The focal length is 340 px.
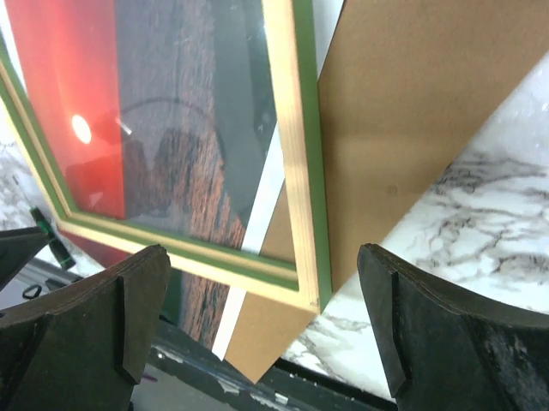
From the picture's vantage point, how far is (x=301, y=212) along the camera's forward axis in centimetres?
19.5

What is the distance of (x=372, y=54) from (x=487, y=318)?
0.129 metres

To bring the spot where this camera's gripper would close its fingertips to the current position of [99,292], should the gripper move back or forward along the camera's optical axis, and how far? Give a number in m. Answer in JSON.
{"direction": "back", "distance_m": 0.059}

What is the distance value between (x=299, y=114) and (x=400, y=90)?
48 mm

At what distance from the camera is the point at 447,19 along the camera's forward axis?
0.443ft

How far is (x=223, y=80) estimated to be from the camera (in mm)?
204

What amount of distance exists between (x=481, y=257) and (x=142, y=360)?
16.8cm

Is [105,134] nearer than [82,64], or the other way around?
[82,64]

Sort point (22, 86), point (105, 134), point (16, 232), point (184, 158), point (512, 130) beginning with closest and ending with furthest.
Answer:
point (512, 130), point (184, 158), point (105, 134), point (22, 86), point (16, 232)

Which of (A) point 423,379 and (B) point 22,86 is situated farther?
(B) point 22,86

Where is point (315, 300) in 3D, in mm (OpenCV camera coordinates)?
(25, 62, 222)

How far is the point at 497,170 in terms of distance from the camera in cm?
15.2

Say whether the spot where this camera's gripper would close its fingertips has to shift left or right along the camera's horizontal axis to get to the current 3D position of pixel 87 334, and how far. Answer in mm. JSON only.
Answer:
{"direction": "left", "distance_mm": 41}

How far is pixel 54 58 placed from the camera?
11.13 inches

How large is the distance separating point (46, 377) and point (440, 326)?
8.5cm

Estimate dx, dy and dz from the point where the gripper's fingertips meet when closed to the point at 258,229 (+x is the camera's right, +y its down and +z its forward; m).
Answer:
(-0.007, -0.003, 0.102)

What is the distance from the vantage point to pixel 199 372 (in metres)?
0.443

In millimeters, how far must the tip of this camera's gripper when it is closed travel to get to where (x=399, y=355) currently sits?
69

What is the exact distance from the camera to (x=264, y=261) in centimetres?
25.8

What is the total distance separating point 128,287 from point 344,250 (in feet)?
0.475

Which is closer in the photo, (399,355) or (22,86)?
(399,355)

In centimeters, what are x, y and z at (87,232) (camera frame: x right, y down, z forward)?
(-20.3, 2.7, 35.7)

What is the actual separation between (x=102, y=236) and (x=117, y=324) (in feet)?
0.913

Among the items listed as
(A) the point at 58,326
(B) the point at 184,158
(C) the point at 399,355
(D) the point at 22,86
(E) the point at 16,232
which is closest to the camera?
(A) the point at 58,326

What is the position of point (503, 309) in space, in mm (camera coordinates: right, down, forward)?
(51, 23, 75)

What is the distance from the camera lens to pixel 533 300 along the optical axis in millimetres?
173

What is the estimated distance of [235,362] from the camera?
370 millimetres
